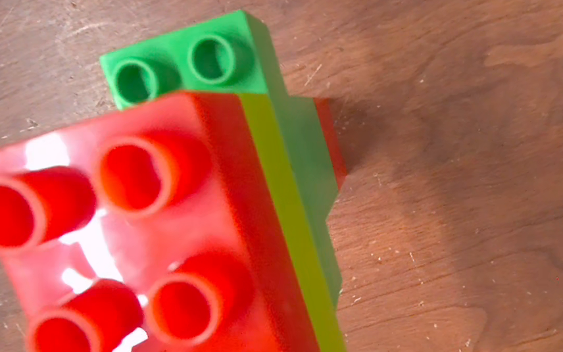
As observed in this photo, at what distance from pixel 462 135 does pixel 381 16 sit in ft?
0.182

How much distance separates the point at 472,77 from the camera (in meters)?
0.172

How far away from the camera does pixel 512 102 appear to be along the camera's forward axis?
0.557 feet

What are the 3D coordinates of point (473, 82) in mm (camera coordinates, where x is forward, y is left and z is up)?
(172, -79, 36)

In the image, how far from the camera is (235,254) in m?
0.062

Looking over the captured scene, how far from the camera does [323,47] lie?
7.26 inches

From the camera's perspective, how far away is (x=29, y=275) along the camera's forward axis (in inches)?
2.72

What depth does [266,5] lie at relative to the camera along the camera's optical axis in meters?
0.187

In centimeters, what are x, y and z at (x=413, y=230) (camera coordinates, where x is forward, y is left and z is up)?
(18.8, -5.9, -2.2)

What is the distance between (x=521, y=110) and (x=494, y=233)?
5.1 cm

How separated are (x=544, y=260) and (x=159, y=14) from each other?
0.188m

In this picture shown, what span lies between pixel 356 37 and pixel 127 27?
3.59 inches

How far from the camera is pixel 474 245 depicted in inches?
7.17

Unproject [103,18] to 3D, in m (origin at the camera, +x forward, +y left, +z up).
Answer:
(0.203, 0.066, 0.057)

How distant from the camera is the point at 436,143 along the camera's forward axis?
0.180 m

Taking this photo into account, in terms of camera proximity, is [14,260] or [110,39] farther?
[110,39]

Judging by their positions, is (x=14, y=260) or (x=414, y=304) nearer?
(x=14, y=260)

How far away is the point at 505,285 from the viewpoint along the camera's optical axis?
0.182 meters

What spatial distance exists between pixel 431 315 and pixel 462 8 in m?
0.125
